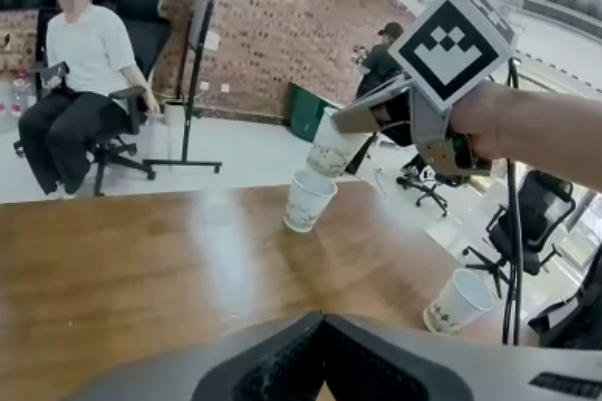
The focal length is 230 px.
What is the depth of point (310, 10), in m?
2.414
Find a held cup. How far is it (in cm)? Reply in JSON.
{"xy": [330, 149], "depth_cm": 29.4}
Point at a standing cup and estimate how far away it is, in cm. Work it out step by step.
Pixel: (304, 202)
Edges: (289, 194), (324, 210)
Size in the image = √((324 - 289)² + (210 - 194)²) = 38 px
Physical size ≈ 6.1 cm
Distance from the camera = focal length · physical size / size in the image = 230 · 6.1 / 38 = 36.9 cm
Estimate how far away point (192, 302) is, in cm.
22.4
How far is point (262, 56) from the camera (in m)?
2.454
